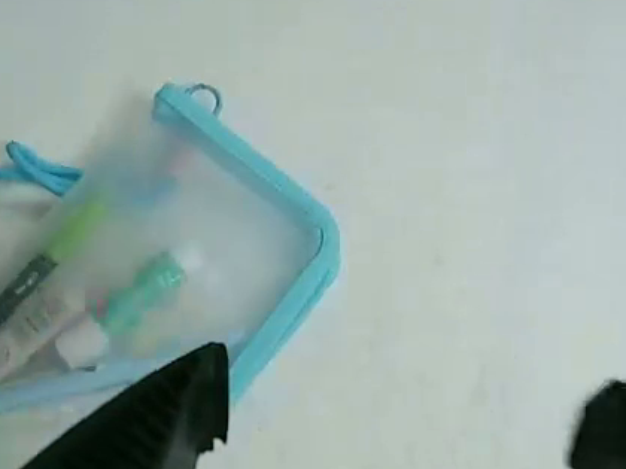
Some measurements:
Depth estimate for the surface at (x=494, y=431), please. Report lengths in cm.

34.8 cm

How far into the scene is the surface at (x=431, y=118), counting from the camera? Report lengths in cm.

41.8 cm

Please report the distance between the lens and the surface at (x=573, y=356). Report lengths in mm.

371 mm

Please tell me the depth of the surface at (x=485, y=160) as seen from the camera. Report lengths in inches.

16.2 in

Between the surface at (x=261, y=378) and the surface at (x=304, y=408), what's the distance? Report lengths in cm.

2.6 cm

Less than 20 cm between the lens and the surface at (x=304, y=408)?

nope

